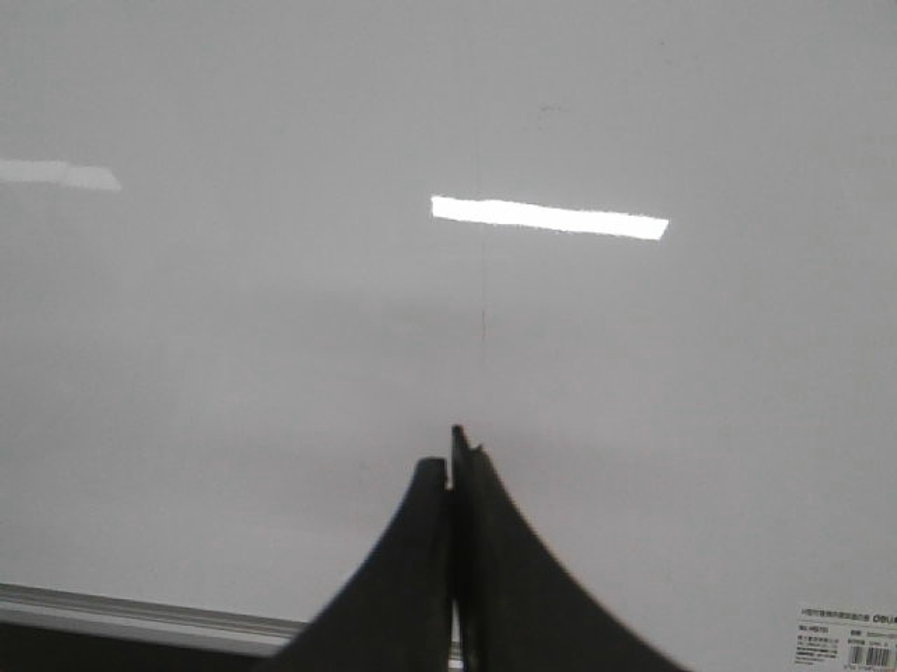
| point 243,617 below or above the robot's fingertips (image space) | below |
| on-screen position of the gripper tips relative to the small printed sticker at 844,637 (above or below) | above |
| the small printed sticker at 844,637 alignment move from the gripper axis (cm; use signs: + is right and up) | [+17.8, -17.6] |
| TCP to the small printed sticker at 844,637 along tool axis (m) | 0.149 |
